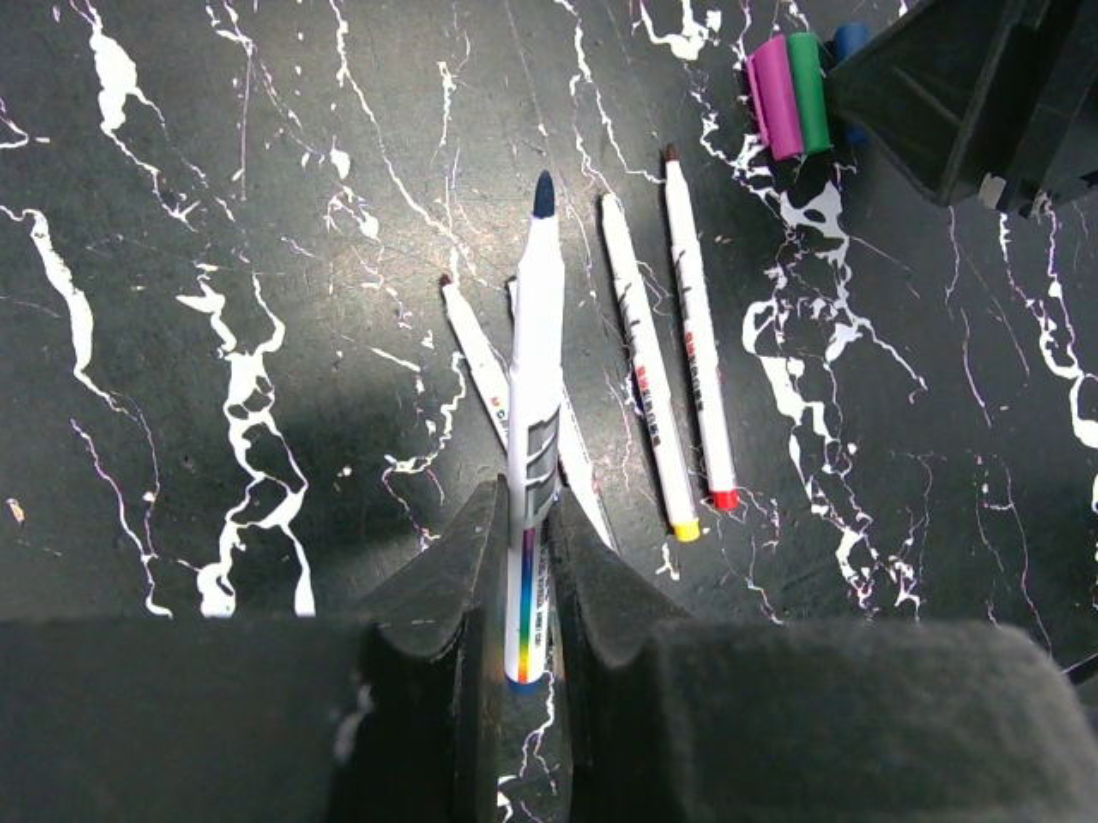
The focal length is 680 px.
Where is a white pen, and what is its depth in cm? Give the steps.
Pixel: (649, 372)
Edges: (608, 194), (689, 541)
Span in pixels = sqrt((689 - 608)^2 + (541 - 194)^2) = 356 px
Real span: about 12.9 cm
Depth = focal length * real span / span in pixels = 680 * 12.9 / 356 = 24.6 cm
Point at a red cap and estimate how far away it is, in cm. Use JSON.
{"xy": [726, 501], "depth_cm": 25.1}
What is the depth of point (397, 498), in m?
0.23
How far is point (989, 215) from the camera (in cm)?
28.1
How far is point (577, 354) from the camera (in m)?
0.24
